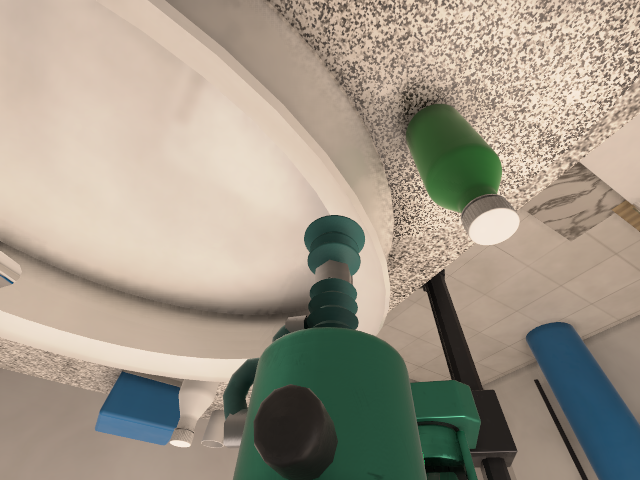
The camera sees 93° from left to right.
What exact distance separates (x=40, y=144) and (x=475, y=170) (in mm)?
525

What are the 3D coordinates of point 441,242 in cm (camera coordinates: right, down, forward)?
(20.0, 0.4, 50.0)

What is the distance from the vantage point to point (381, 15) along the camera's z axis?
1.023 ft

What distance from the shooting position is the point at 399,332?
2.19 m

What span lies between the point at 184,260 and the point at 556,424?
261.2 cm

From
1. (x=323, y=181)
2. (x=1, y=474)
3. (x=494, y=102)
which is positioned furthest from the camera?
(x=1, y=474)

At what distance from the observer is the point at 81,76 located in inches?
13.58

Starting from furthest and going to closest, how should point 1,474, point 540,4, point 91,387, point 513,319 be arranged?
point 513,319
point 1,474
point 91,387
point 540,4

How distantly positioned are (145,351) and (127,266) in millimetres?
155

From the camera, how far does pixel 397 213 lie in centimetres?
46.8

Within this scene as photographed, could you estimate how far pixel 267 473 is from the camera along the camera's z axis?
5.2 centimetres

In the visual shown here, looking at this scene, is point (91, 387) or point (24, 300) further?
point (91, 387)

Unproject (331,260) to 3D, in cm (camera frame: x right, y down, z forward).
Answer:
(0.4, 0.7, 10.7)

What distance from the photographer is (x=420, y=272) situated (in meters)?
0.55

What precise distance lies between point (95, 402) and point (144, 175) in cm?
158.2

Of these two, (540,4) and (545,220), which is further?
(545,220)

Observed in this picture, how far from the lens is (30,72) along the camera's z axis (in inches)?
13.58

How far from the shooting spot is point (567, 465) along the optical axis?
1932 millimetres

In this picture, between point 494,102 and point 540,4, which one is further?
point 494,102

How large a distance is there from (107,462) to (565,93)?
6.400ft

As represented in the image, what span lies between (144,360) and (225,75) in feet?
1.58

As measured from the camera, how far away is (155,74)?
1.115 feet

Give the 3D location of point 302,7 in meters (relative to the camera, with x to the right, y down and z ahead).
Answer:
(-0.018, -0.238, 0.311)
